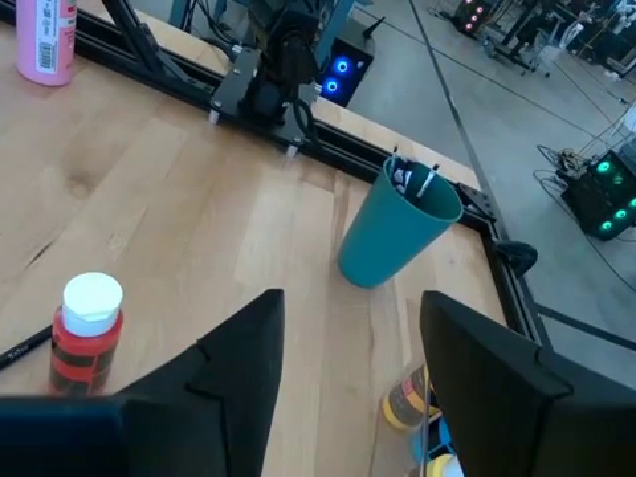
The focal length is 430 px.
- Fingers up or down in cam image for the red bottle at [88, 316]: down
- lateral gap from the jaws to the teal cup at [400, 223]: 62mm right
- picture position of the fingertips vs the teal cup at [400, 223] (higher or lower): lower
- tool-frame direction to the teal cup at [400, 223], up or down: down
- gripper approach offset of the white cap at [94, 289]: 98mm
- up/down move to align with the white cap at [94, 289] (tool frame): 47mm down
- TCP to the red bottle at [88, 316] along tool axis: 87mm
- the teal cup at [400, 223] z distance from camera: 381mm
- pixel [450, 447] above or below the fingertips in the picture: below
